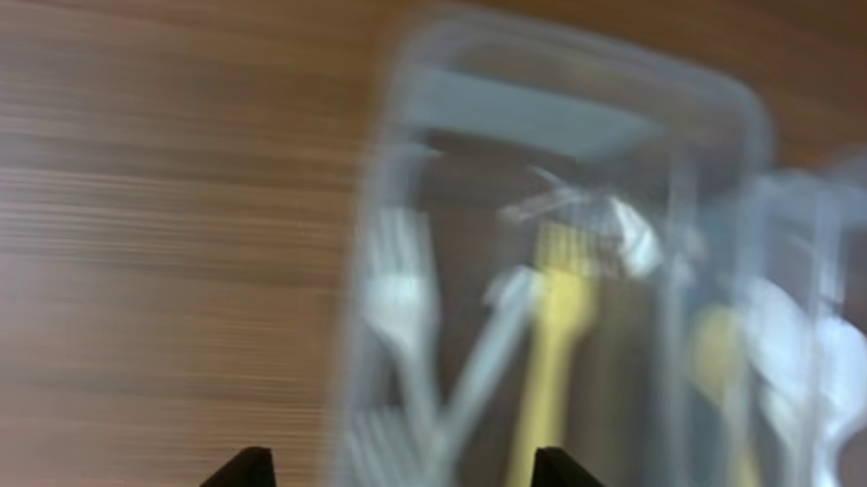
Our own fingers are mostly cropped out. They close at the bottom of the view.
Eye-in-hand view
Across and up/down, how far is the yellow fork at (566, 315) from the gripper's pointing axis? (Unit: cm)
7.9 cm to the right / 7.1 cm down
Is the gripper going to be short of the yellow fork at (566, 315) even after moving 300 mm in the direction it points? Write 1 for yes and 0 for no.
0
